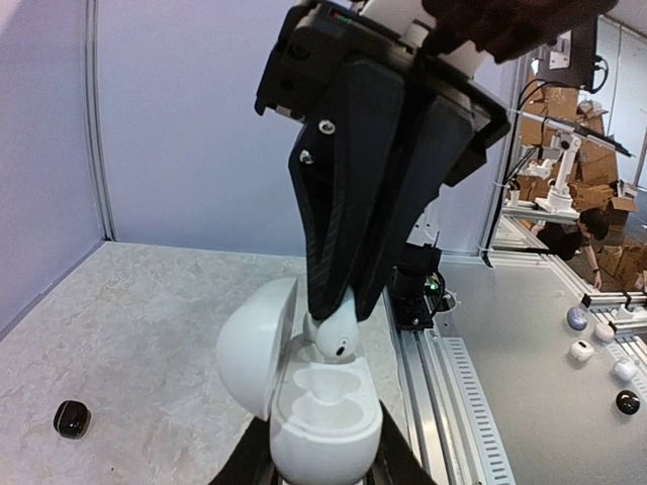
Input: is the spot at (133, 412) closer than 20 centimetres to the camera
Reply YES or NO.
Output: NO.
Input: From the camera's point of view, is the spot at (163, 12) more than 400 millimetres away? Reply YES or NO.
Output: YES.
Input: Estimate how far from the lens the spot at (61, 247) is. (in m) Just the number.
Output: 0.659
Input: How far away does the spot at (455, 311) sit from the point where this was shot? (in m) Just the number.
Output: 0.625
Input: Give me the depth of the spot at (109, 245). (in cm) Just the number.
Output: 78.4
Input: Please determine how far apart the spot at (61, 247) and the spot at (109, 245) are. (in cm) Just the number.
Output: 14.2
